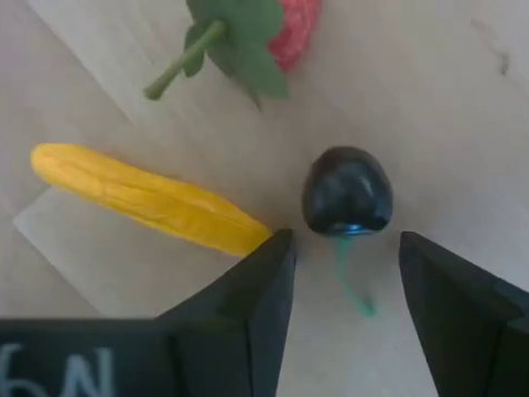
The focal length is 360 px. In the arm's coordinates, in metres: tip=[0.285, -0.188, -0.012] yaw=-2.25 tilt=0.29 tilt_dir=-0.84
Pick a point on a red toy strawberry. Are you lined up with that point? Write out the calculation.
Red toy strawberry: pixel (251, 33)
Going straight down, the gripper lands at: (342, 253)
Error right in the image: about -0.026 m
Error up in the image: about 0.058 m
Image right, in the arm's axes = (cos(yaw), sin(yaw)) = (cos(-2.25), sin(-2.25)) = (-0.628, -0.778)
Image up, in the arm's axes = (-sin(yaw), cos(yaw)) = (0.778, -0.628)
Move = error right * image right + error up * image up = -0.026 * (-0.628, -0.778) + 0.058 * (0.778, -0.628) = (0.061, -0.016) m
New position = tip + move = (0.285, -0.188) + (0.061, -0.016) = (0.346, -0.204) m
Length of the move = sqrt(0.061^2 + (-0.016)^2) = 0.063 m
Lined up (within 0.02 m)? 0.063 >= 0.02, so no
